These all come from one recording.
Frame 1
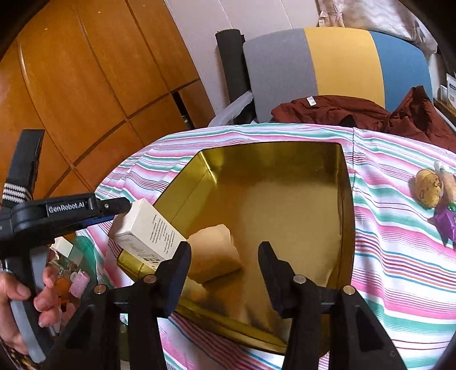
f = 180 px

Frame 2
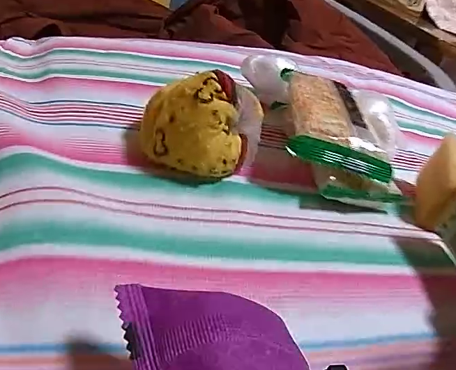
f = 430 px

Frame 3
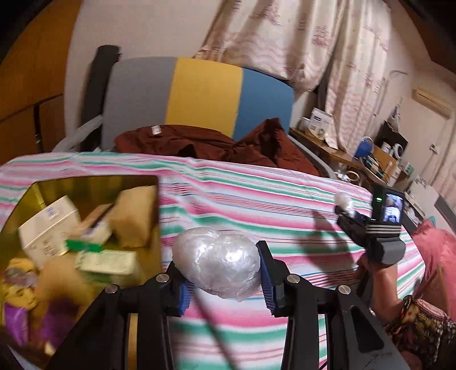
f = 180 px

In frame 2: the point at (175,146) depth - 8.2 in
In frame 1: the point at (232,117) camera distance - 28.5 in
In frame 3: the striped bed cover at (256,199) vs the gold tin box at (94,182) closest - the gold tin box
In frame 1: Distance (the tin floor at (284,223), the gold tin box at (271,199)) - 2.0 in
